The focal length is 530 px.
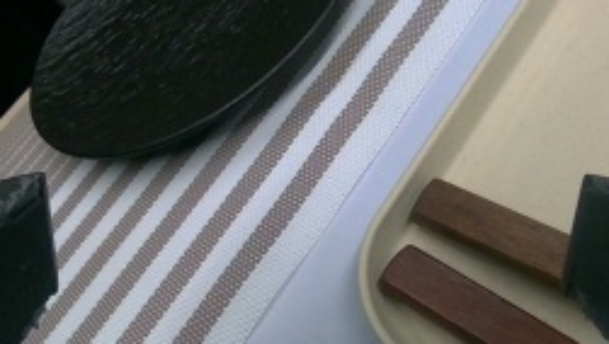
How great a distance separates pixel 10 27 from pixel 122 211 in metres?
1.13

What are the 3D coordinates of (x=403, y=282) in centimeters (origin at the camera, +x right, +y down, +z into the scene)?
(2.8, 3.2, 15.6)

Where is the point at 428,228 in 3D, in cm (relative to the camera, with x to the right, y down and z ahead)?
(3.9, 1.8, 17.2)

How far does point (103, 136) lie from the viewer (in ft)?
0.81

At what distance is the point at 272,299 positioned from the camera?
185 millimetres

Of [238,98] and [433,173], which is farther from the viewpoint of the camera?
[238,98]

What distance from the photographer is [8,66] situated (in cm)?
119.1

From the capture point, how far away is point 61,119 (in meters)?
0.27

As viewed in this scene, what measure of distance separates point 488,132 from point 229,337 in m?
0.11

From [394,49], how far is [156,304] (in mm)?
143

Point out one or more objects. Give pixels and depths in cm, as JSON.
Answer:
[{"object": "knife", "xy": [525, 340], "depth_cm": 13.6}]

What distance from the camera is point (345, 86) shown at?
225 millimetres

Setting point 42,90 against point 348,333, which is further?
point 42,90

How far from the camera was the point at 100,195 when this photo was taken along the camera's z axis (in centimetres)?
25.3

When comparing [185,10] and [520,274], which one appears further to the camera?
[185,10]

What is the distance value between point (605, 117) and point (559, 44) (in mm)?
35

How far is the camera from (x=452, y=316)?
0.477 feet

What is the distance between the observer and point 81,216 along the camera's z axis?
0.25 metres
